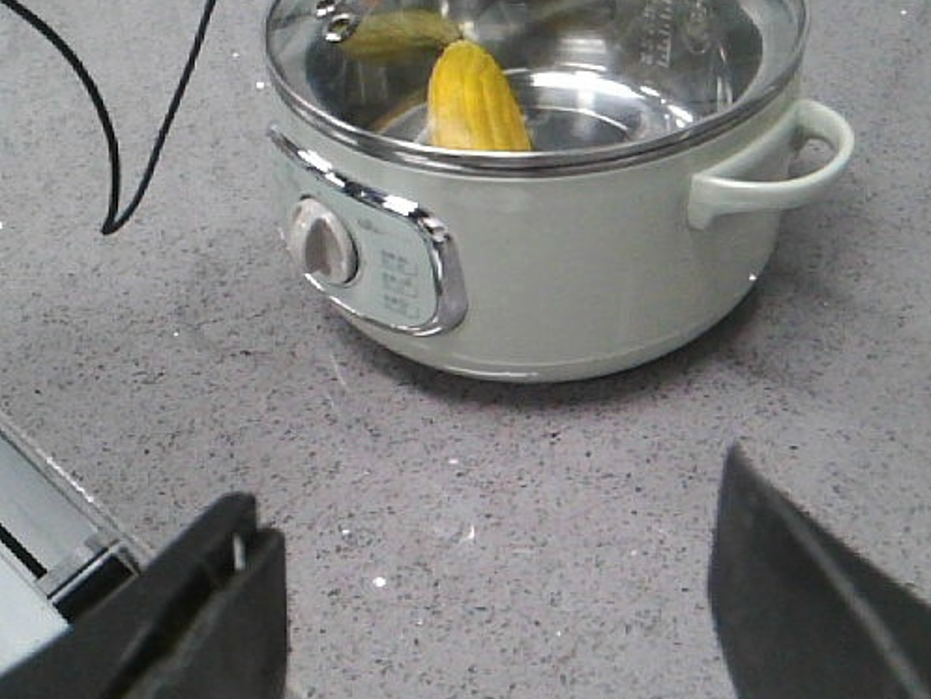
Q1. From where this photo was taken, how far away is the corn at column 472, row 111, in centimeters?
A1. 43.8cm

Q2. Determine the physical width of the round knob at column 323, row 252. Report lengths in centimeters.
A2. 3.6cm

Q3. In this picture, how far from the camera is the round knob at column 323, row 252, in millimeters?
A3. 386mm

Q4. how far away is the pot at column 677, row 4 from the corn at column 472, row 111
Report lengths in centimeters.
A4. 12.3cm

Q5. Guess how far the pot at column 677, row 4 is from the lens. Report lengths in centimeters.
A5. 46.9cm

